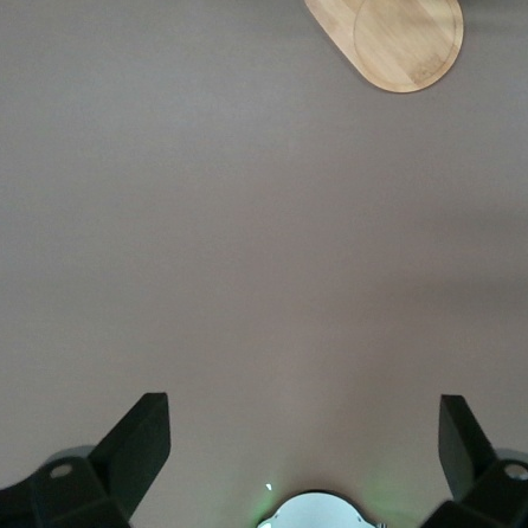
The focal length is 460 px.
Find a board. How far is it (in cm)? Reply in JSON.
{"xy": [398, 30], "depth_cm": 53.8}
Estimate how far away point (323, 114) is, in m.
0.573
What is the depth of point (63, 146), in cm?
59.7
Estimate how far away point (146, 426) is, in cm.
13.3
